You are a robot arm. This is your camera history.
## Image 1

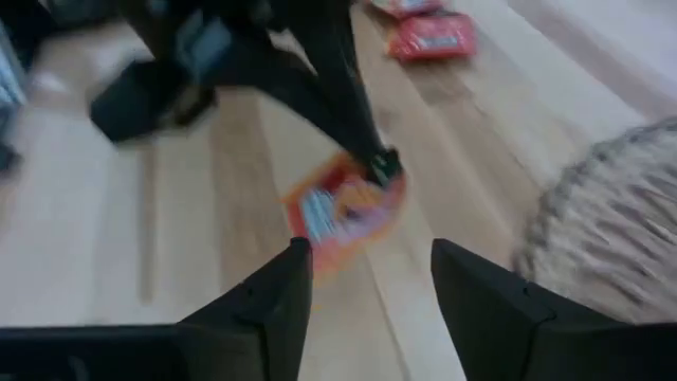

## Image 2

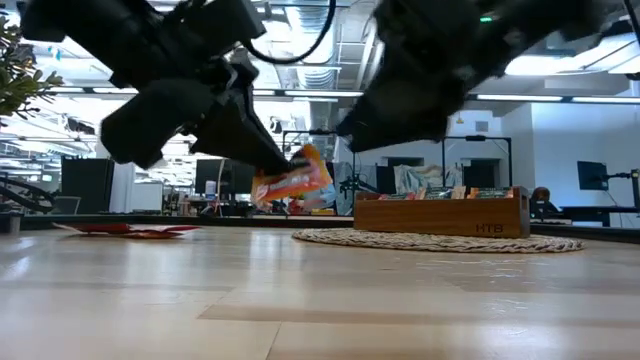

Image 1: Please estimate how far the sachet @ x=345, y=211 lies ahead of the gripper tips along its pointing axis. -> 0.043 meters or so.
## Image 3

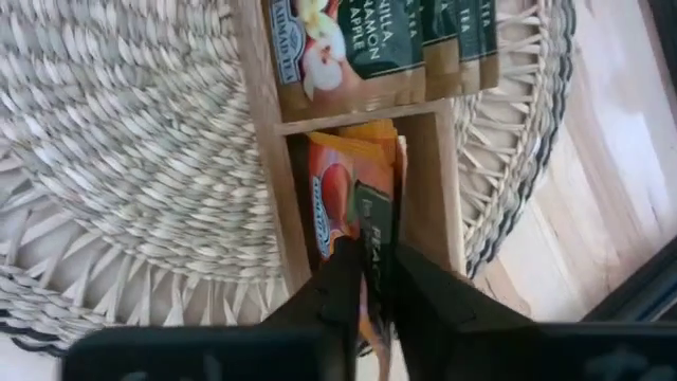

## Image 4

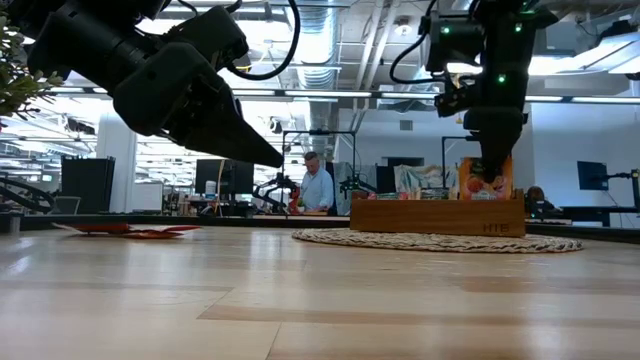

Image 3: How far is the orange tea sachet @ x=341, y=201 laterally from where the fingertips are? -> It's 0.010 meters left.
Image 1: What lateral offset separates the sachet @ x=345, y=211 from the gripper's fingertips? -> Around 0.008 meters left.
